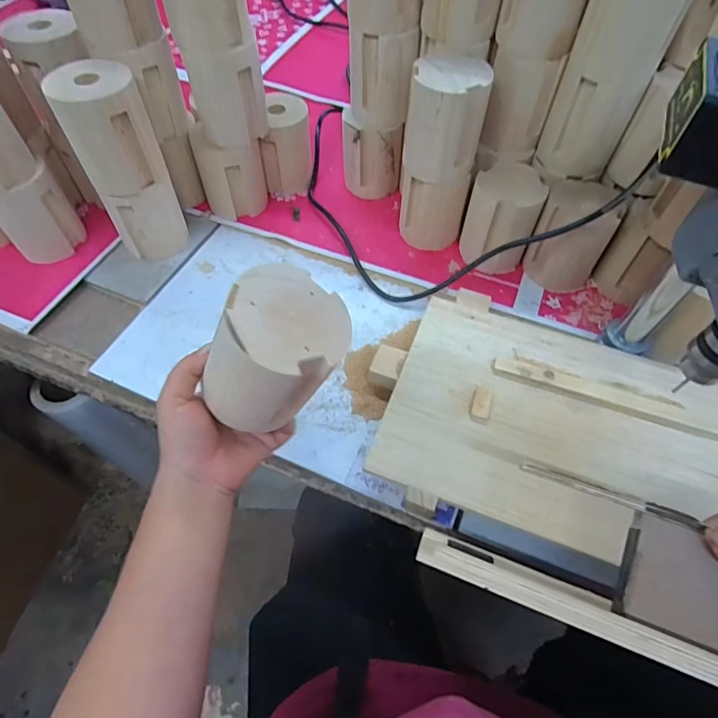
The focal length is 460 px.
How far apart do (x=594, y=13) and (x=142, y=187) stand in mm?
469

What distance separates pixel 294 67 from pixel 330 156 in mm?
267

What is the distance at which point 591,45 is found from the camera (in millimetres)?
420

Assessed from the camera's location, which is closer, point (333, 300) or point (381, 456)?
point (333, 300)

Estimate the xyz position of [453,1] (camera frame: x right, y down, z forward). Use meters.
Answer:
(0.090, -0.342, 0.437)

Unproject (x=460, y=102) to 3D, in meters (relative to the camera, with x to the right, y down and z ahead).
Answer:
(0.096, -0.244, 0.433)

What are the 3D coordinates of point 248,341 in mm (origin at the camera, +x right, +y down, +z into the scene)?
(-61, -10, 253)

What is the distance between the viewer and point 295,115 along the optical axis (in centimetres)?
58.4

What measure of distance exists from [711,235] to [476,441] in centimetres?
22.7

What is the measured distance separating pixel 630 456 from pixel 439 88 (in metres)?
0.377

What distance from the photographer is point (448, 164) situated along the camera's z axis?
0.482 m

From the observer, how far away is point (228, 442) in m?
0.333

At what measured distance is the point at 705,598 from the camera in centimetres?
29.0

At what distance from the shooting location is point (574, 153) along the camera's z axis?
0.488 metres

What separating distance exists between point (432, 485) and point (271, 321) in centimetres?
21.0

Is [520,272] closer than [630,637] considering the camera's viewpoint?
No

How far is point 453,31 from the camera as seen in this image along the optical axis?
45.4 cm

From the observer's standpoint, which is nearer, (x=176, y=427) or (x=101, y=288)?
(x=176, y=427)

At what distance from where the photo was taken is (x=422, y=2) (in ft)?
1.543

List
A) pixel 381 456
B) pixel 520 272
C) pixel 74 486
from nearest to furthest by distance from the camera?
1. pixel 381 456
2. pixel 520 272
3. pixel 74 486

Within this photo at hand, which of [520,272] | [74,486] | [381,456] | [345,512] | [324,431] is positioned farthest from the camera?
[74,486]

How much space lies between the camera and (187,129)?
21.65 inches

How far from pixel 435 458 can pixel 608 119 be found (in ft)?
1.225
